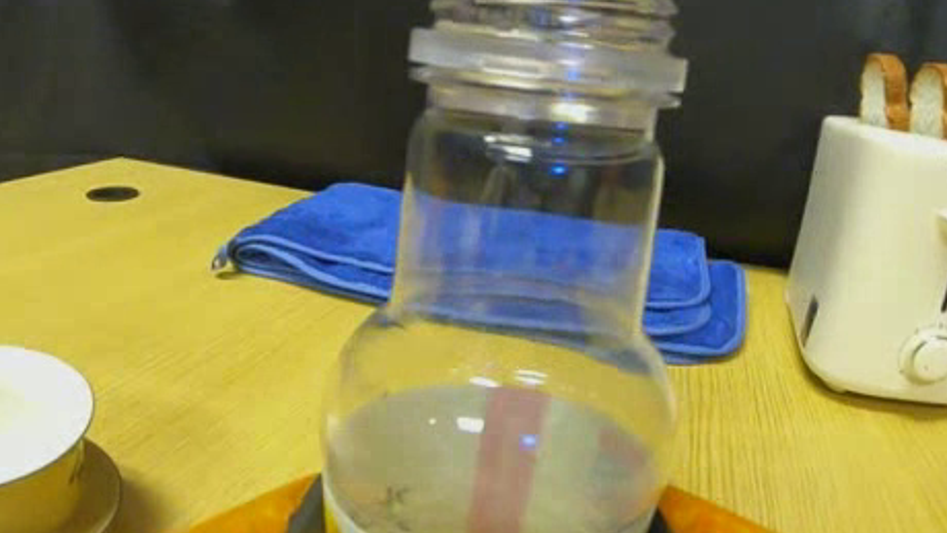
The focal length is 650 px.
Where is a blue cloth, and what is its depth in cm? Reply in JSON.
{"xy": [316, 245], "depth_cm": 44.3}
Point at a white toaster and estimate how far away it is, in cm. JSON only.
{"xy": [921, 231], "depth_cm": 28.2}
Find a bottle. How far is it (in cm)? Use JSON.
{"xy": [499, 379], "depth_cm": 9.3}
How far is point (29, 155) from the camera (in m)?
0.832
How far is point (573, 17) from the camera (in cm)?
8.8
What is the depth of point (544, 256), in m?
0.094
